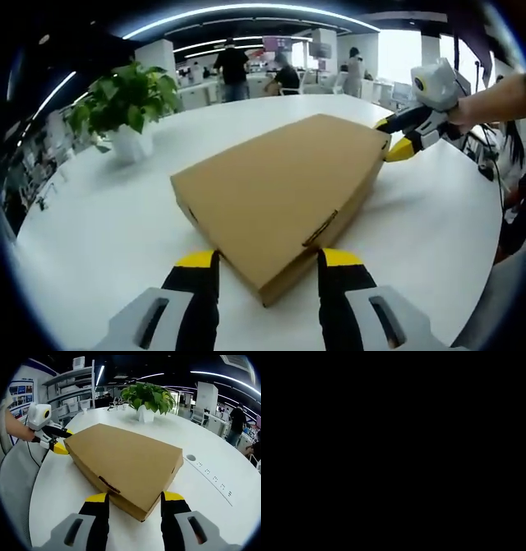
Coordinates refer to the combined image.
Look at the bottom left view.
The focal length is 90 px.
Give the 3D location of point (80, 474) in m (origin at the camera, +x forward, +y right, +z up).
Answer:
(0.240, -0.148, -0.064)

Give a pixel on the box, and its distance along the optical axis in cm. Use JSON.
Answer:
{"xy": [125, 457], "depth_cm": 15.2}

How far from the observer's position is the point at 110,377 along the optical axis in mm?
4623

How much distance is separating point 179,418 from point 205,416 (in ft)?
7.963

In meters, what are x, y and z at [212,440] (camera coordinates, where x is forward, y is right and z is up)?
(0.418, 0.539, 0.080)

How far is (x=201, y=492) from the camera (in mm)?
173

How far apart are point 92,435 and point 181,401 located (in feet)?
21.359

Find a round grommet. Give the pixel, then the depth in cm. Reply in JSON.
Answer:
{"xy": [191, 458], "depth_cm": 29.0}

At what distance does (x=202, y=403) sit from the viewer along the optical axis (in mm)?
3242

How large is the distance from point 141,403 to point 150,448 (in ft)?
1.492

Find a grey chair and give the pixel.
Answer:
[12, 481]

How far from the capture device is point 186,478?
21.7 cm

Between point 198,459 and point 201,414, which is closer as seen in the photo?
point 198,459

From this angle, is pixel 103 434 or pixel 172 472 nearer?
pixel 172 472

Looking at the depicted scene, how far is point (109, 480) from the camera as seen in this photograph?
115 mm

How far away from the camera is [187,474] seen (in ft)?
0.757

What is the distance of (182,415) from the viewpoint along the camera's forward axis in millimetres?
3778

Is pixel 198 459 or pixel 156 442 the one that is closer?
pixel 156 442

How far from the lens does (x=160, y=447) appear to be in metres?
0.170

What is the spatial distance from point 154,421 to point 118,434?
1.686 ft
